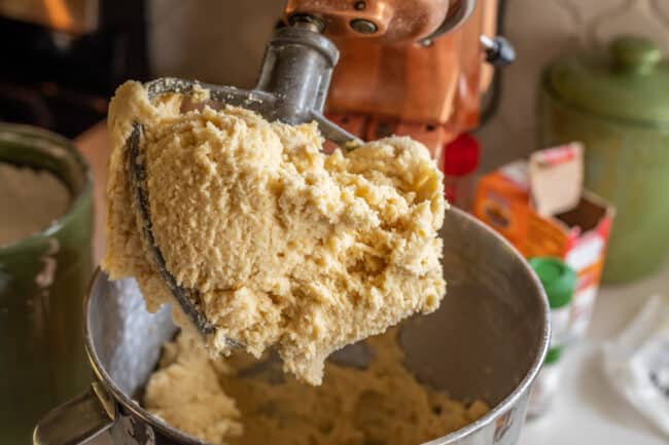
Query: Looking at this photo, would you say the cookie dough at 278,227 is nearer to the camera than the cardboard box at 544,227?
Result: Yes.
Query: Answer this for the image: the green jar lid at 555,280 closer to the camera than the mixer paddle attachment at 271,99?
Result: No.
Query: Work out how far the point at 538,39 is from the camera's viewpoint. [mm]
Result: 907mm.
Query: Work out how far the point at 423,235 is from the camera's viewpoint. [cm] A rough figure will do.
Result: 56cm.
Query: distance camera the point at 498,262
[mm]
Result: 638mm.
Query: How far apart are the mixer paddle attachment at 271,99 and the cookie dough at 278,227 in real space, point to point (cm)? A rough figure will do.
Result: 6cm.
